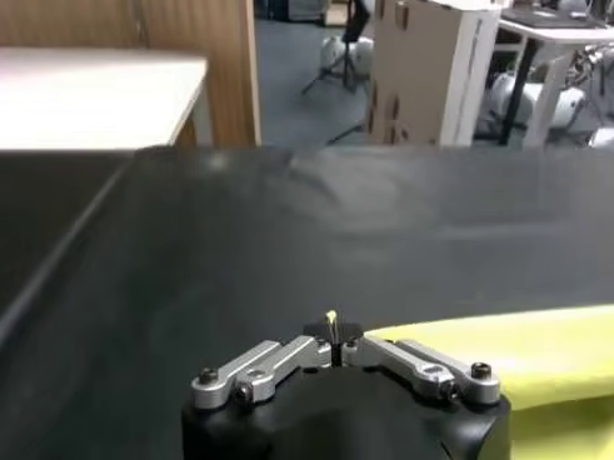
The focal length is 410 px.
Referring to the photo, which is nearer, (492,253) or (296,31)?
(492,253)

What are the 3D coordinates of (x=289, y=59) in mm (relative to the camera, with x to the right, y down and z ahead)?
(-176, -1713, 4127)

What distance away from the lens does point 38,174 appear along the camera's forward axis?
0.483 m

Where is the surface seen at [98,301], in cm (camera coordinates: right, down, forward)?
(-16.3, 5.6, 32.2)

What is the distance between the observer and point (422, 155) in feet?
1.754

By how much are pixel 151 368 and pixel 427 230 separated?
10.70 inches

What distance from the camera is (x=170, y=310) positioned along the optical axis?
0.315 meters

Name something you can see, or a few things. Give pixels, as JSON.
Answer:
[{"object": "T-shirt", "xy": [565, 355]}]

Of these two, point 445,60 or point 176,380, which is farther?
point 445,60

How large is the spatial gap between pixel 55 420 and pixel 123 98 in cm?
62.6

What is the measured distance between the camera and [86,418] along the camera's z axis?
24.4 cm

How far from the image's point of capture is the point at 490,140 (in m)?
2.468

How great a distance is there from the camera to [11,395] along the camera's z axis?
256 mm

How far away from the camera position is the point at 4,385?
26.2 cm

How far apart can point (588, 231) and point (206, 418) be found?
0.414 meters

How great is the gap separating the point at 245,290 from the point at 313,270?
60 mm

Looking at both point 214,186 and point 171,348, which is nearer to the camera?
point 171,348

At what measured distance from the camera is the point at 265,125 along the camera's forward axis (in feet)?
9.018
